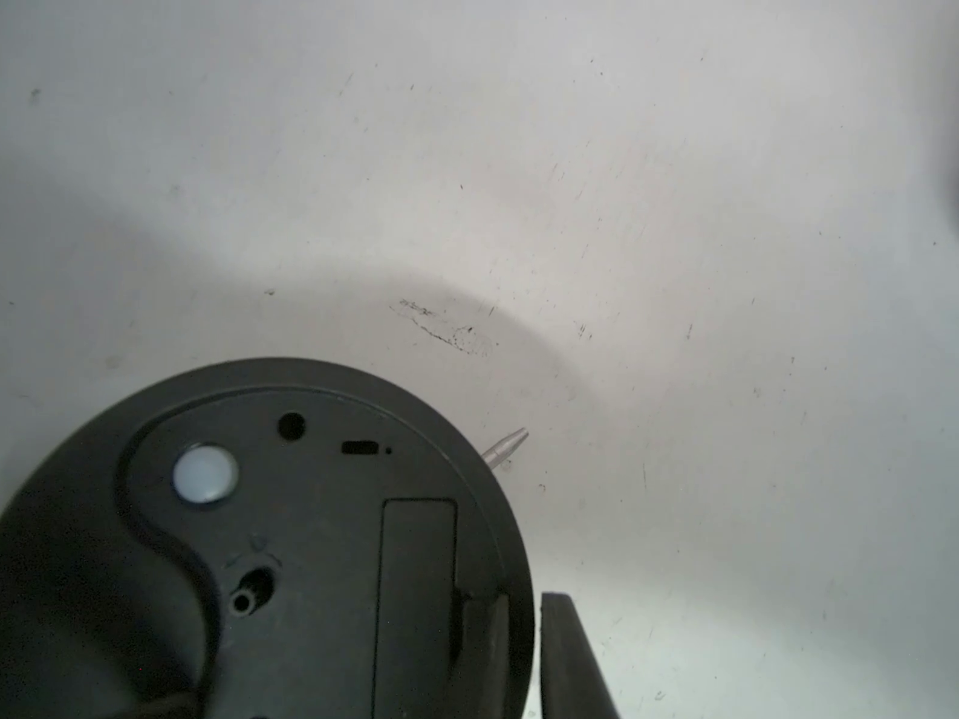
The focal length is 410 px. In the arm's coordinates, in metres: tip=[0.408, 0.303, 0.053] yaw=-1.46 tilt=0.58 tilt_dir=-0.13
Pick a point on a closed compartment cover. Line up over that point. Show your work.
Closed compartment cover: pixel (419, 597)
Spot straight below the gripper: (466, 543)
Offset right in the picture ≈ -0.015 m
Offset up in the picture ≈ 0.001 m
Picture right, in the arm's axes = (cos(yaw), sin(yaw)) = (cos(-1.46), sin(-1.46)) = (0.111, -0.994)
Picture up, in the arm's axes = (-sin(yaw), cos(yaw)) = (0.994, 0.111)
Move = offset right * picture right + offset up * picture up = -0.015 * (0.111, -0.994) + 0.001 * (0.994, 0.111) = (-0.001, 0.015) m
New position = tip + move = (0.408, 0.303) + (-0.001, 0.015) = (0.407, 0.318) m
Distance to move = sqrt((-0.001)^2 + 0.015^2) = 0.015 m
Already lined up (within 0.02 m)? 0.015 < 0.02, so yes
